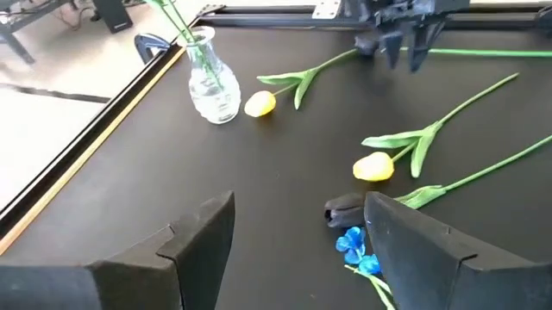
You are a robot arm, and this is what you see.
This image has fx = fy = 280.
Reading the picture as a north-up map, is the smooth yellow tulip at pixel (374, 167) further north than the bloom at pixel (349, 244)?
=> Yes
If you stood beside the camera facing the same way as the lens, which side is the smooth yellow tulip at pixel (374, 167) on, left or right?
=> Right
In which direction, left or right, would the smooth yellow tulip at pixel (374, 167) travel across the frame if it were brought toward the middle?
=> Left
Trimming the image from the top edge downward, which of the smooth yellow tulip at pixel (374, 167) or the bloom stays visible longer?
=> The bloom
